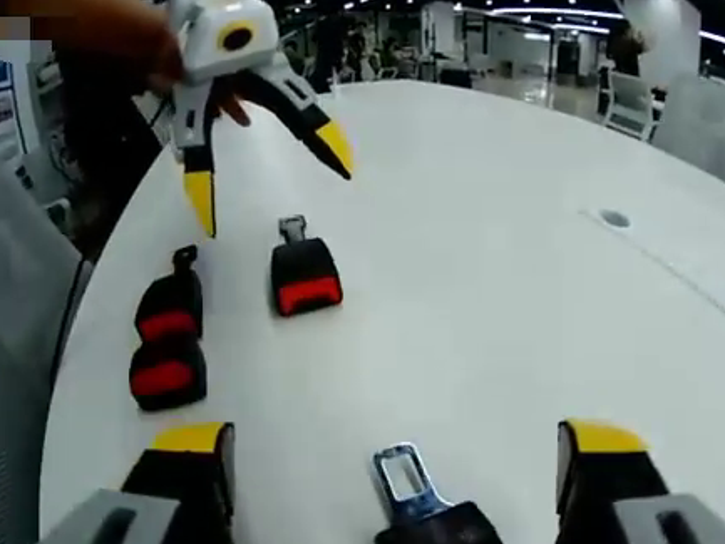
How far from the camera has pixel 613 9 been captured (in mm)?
3234

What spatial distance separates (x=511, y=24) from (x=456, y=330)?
6.494 m

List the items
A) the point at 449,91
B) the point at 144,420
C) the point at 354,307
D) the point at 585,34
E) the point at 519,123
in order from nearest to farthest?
1. the point at 144,420
2. the point at 354,307
3. the point at 519,123
4. the point at 449,91
5. the point at 585,34

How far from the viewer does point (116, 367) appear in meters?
0.220

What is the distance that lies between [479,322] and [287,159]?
463 millimetres

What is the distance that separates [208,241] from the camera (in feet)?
1.188

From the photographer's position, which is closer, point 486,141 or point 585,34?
point 486,141

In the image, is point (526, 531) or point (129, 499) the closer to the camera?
point (129, 499)

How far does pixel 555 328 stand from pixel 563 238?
138 mm

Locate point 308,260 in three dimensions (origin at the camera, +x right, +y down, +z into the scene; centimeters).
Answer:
(-4.0, -0.9, 26.4)

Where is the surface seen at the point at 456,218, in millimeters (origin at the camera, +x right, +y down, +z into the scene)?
(99, -57, 362)

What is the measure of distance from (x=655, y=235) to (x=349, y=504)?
0.424 metres

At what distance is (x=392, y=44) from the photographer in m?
4.933

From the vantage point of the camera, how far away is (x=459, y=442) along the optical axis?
16.6 centimetres

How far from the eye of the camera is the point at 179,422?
18.4 cm

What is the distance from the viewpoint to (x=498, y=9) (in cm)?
454.8

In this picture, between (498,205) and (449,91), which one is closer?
(498,205)

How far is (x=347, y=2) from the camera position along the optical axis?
4983 millimetres

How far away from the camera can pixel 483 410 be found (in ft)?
0.591

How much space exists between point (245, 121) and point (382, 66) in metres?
5.602

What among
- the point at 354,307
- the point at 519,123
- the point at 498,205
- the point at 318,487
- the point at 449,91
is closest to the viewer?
the point at 318,487

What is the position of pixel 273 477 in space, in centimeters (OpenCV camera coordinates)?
(-4.7, 10.6, 15.7)

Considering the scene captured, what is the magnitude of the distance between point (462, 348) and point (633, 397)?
122 mm
